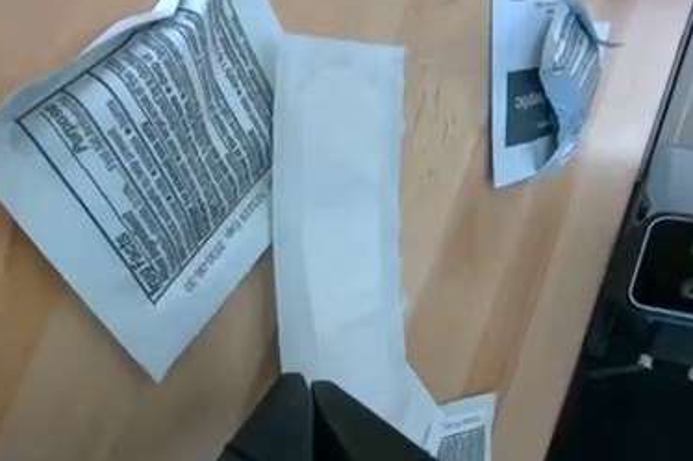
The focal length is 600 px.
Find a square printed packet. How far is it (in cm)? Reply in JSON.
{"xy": [149, 147], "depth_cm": 8.6}
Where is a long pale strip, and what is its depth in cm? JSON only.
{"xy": [340, 184], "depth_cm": 11.7}
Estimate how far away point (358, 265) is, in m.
0.127
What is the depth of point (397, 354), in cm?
14.4
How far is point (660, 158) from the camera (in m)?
0.290
